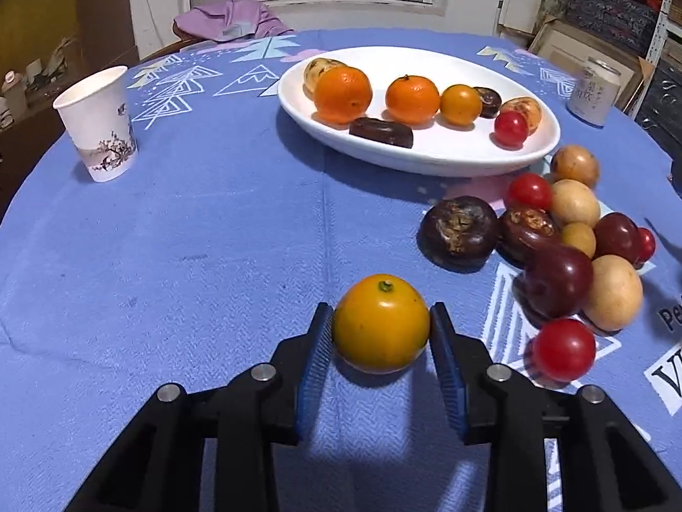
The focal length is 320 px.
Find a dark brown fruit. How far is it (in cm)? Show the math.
Location: (458, 231)
Endpoints: (420, 223), (497, 240)
Apparent size = sqrt((497 - 420)**2 + (240 - 223)**2) = 79 px
True size ~ 4.3 cm
Depth = focal length * true size / apparent size = 320 * 4.3 / 79 = 17.4 cm
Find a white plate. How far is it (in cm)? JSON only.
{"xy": [487, 158], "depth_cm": 18.2}
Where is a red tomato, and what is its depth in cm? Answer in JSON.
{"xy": [562, 345], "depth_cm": 11.8}
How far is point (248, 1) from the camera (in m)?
0.80
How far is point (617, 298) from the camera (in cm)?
13.5
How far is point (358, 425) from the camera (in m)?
0.11
